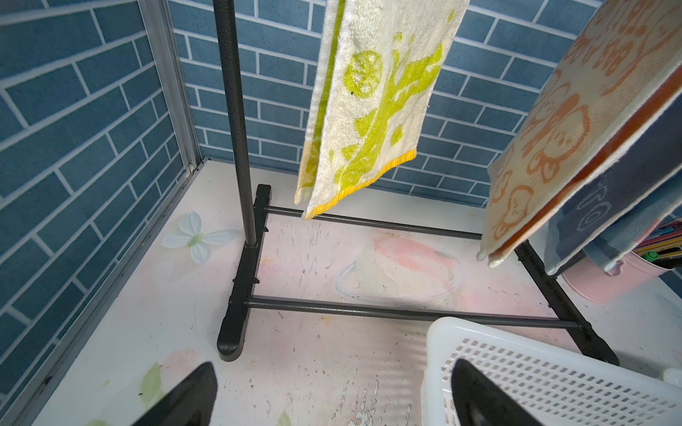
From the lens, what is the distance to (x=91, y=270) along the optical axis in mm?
357

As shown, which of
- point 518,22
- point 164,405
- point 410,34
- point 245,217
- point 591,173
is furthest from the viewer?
point 518,22

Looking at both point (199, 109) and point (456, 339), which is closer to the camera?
point (456, 339)

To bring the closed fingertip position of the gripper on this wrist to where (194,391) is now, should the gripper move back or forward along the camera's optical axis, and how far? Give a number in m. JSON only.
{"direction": "back", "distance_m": 0.018}

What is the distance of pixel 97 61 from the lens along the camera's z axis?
12.88 inches

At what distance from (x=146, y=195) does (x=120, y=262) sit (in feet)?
0.423

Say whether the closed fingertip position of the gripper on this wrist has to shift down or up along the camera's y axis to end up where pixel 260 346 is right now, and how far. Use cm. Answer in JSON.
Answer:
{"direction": "down", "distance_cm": 9.4}

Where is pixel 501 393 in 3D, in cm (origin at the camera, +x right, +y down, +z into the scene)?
(5.1, 4.7, 7.2)

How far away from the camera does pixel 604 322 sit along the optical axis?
448 millimetres

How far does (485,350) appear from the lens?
27.9cm

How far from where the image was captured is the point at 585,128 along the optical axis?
0.670 feet

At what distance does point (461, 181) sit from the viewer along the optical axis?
24.33 inches

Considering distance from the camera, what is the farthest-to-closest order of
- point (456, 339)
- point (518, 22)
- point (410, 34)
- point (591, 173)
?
point (518, 22) → point (456, 339) → point (410, 34) → point (591, 173)

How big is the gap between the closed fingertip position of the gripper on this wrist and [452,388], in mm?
46

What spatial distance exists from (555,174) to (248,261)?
379mm

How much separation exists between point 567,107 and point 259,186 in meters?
0.463

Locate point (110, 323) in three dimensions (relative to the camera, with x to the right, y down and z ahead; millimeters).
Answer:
(-280, 112, 298)

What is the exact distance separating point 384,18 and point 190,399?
239 mm

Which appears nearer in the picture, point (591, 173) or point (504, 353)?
point (591, 173)

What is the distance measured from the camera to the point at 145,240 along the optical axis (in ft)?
1.468

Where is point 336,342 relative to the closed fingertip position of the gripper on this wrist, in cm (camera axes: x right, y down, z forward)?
(0.4, 9.8, 23.7)

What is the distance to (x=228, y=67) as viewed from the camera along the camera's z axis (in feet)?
0.727

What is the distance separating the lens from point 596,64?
0.224 metres

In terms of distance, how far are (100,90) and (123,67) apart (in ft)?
0.194

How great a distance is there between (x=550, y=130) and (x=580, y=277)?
37.9cm

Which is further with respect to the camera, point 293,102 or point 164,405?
point 293,102

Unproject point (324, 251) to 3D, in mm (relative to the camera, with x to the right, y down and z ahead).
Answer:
(-16, 41, 431)
